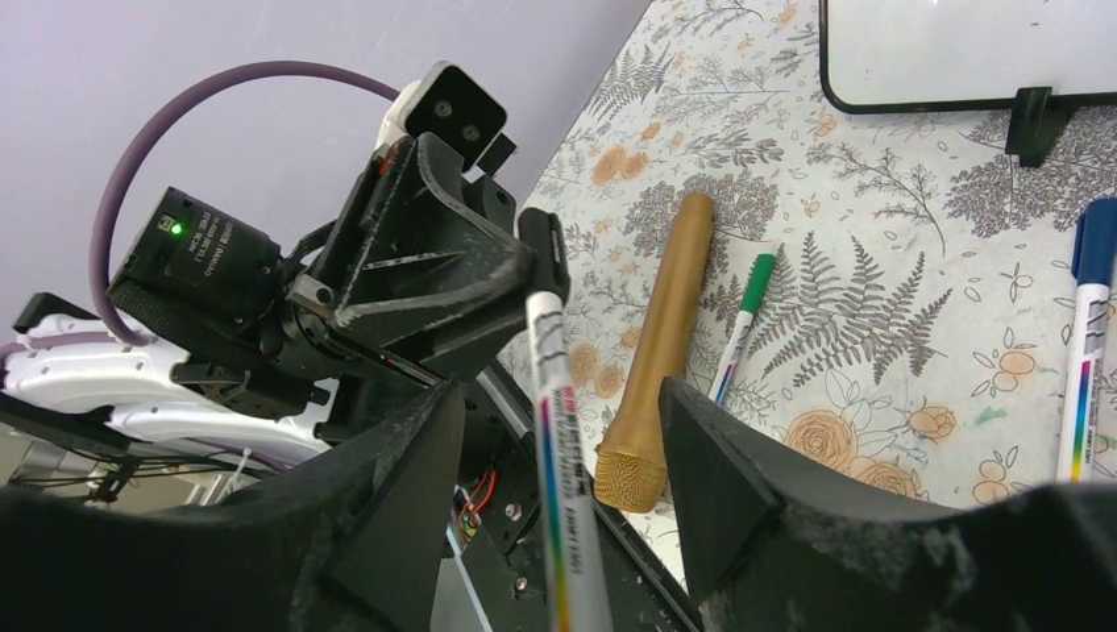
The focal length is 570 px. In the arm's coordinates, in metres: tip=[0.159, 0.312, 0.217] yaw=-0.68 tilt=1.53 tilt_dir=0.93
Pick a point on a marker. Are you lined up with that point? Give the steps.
Marker: pixel (1080, 440)
Going straight down, the gripper lands at: (560, 392)
Offset right in the picture ~ 0.086 m
Offset up in the picture ~ 0.021 m, ignoring height (the point only appears below the landing spot because of the viewpoint)
Picture right, in the arm's axes = (cos(yaw), sin(yaw)) = (cos(-0.68), sin(-0.68)) = (0.778, -0.629)
Picture up, in the arm's axes = (-sin(yaw), cos(yaw)) = (0.629, 0.778)
Move = offset right * picture right + offset up * picture up = 0.086 * (0.778, -0.629) + 0.021 * (0.629, 0.778) = (0.080, -0.038) m
New position = tip + move = (0.159, 0.312) + (0.080, -0.038) = (0.239, 0.274) m
Length of the move = sqrt(0.080**2 + (-0.038)**2) = 0.089 m
Lined up (within 0.02 m)? 0.089 >= 0.02, so no
